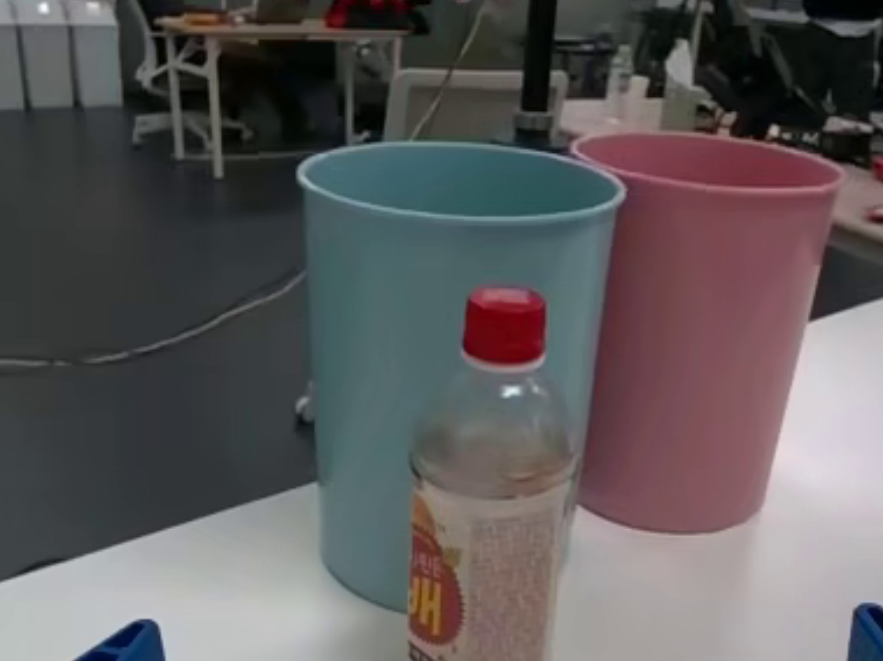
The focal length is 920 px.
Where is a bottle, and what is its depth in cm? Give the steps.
Location: (488, 541)
Endpoints: (412, 525), (570, 528)
Span in the image = sqrt((570 - 412)^2 + (528 - 525)^2) = 158 px
Actual span: about 6.5 cm
Depth = focal length * actual span / span in the image = 920 * 6.5 / 158 = 37.8 cm
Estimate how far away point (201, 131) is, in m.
5.18
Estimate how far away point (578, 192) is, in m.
0.51
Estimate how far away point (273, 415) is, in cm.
249.5
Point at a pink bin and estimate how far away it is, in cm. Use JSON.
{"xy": [711, 322], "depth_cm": 51.2}
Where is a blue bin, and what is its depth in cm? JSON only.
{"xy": [427, 331], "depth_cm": 41.4}
